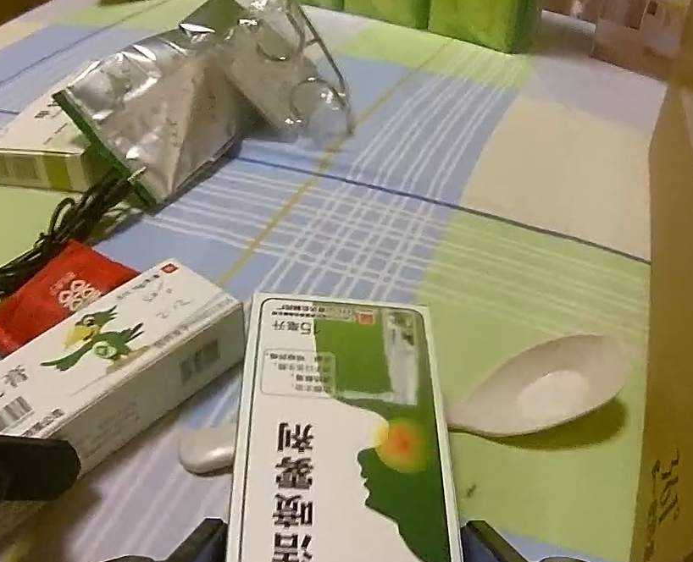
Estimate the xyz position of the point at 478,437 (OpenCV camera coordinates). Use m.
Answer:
(0.044, 0.052, 0.205)

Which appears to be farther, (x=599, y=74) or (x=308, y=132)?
(x=599, y=74)

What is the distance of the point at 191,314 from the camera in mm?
203

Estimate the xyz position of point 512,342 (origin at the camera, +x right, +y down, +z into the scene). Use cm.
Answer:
(6.5, 2.3, 24.3)

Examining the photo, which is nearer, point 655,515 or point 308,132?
point 655,515

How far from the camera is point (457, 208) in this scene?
0.314m

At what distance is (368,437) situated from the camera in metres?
0.142

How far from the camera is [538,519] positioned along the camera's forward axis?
181mm

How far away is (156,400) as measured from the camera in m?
0.195

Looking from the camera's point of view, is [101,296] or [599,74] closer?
[101,296]

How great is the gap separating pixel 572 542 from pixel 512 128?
28.5cm

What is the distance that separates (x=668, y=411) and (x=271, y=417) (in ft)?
0.425

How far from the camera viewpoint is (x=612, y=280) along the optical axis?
281 mm

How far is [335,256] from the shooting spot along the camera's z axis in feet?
0.911

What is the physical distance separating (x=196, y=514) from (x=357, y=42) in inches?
16.48

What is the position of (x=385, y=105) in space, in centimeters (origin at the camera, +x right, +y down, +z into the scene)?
(2.5, -11.5, 40.2)

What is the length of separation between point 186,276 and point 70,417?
0.066 meters

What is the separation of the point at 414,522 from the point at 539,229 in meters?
0.213

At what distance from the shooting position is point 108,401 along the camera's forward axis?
0.584 ft

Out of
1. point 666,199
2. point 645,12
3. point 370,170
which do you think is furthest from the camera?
point 645,12

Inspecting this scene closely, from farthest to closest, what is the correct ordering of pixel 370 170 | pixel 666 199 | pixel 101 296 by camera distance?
pixel 370 170
pixel 666 199
pixel 101 296

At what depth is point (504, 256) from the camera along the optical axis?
28.6 cm

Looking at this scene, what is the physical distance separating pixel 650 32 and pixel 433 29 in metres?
0.195
